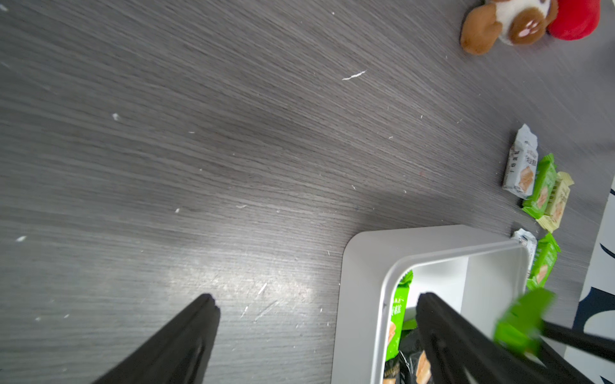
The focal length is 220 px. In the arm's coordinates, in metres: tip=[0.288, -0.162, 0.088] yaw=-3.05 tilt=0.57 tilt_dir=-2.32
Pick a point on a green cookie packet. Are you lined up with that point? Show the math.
Green cookie packet: pixel (398, 311)
Where the gripper would land: (268, 248)
Offset right in the image: about 0.101 m
Offset up in the image: about -0.057 m
Image right, in the arm's axes = (cos(yaw), sin(yaw)) = (cos(-3.05), sin(-3.05)) = (-0.996, -0.091)
Image up, in the arm's axes = (-sin(yaw), cos(yaw)) = (0.091, -0.996)
Move = offset right * image right + offset up * image up = 0.101 * (-0.996, -0.091) + (-0.057) * (0.091, -0.996) = (-0.106, 0.048) m
Goal = tip + move = (0.288, -0.162) + (-0.106, 0.048) = (0.182, -0.114) m
Length of the move = sqrt((-0.106)^2 + 0.048^2) = 0.116 m
Lined up (within 0.02 m)? 0.116 >= 0.02, so no
